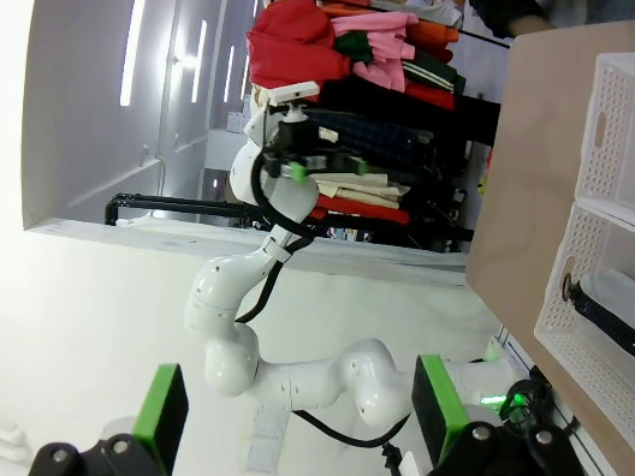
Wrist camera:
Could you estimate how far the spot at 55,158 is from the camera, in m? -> approximately 2.02 meters
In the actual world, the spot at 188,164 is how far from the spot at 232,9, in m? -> approximately 2.42 meters
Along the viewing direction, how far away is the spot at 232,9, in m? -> approximately 5.45 meters
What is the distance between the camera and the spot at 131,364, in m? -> approximately 1.94 meters
